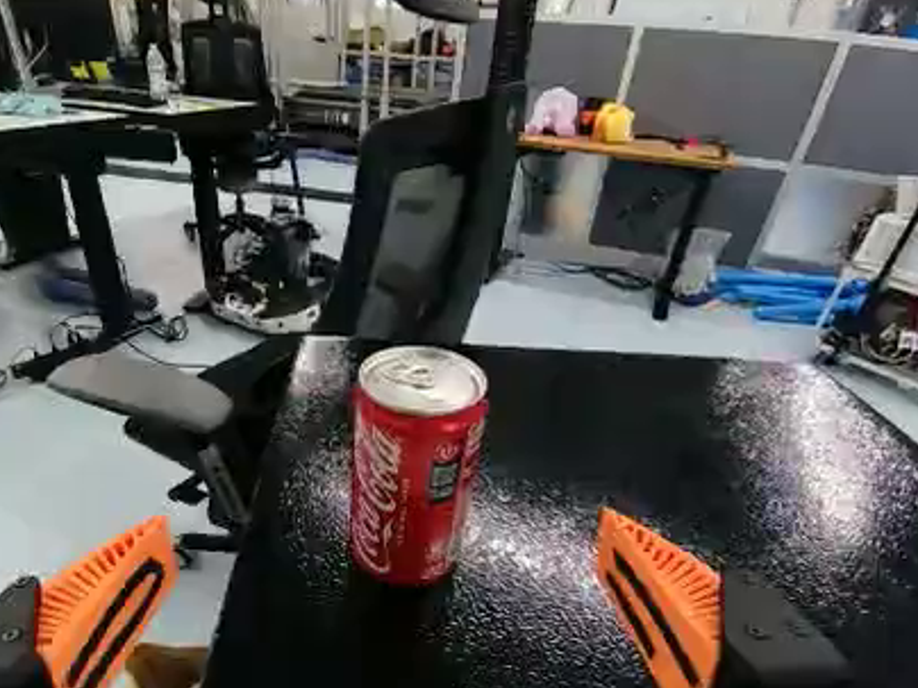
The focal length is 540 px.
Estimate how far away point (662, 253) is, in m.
2.962
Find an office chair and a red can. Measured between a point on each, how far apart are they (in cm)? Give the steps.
Office chair: at (419, 230), depth ≈ 62.2 cm
Red can: at (410, 491), depth ≈ 23.2 cm
Gap in the image plane ≈ 24.3 cm
Depth gap = 62.2 - 23.2 = 39.0 cm
Straight-line distance = √(gap in the image plane² + depth gap²) = √(24.3² + 39.0²) = 46.0 cm
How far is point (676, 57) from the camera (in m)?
2.471
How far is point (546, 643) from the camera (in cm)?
25.2
